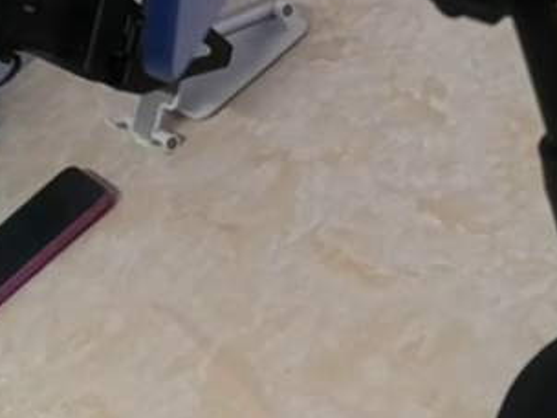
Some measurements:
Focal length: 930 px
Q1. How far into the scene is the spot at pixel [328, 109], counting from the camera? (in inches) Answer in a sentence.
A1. In this image, the depth of the spot at pixel [328, 109] is roughly 22.9 inches.

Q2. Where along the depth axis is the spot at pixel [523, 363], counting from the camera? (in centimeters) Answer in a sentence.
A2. In camera coordinates, the spot at pixel [523, 363] has a depth of 38.1 centimeters.

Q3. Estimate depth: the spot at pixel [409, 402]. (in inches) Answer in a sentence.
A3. Seen from the camera, the spot at pixel [409, 402] lies at a depth of 15.5 inches.

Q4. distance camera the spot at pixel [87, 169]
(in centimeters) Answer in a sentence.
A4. Along the camera's viewing axis, the spot at pixel [87, 169] is 66.1 centimeters out.

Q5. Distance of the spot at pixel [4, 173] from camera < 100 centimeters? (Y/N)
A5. Y.

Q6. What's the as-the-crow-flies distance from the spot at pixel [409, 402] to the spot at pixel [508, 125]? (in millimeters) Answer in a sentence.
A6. Going straight from the spot at pixel [409, 402] to the spot at pixel [508, 125] covers 176 millimeters.

